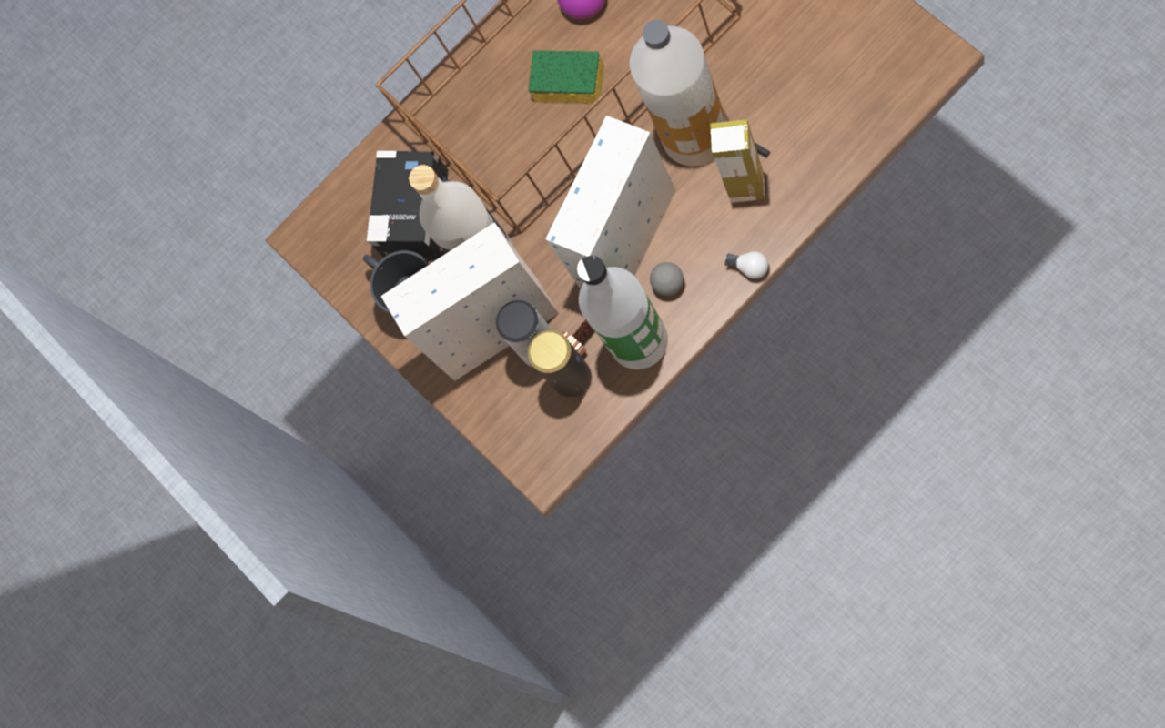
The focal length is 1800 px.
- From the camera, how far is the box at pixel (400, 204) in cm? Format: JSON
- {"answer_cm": 232}
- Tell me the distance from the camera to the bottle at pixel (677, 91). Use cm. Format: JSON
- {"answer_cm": 210}
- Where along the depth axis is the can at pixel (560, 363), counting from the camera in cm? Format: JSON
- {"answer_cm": 215}
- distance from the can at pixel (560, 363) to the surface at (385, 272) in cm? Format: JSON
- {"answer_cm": 31}
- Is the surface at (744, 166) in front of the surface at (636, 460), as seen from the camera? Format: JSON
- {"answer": true}
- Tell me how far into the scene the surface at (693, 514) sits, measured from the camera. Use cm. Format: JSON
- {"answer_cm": 306}
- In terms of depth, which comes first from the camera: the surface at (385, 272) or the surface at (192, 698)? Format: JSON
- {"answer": "surface at (385, 272)"}
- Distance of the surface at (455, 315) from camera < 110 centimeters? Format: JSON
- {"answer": false}
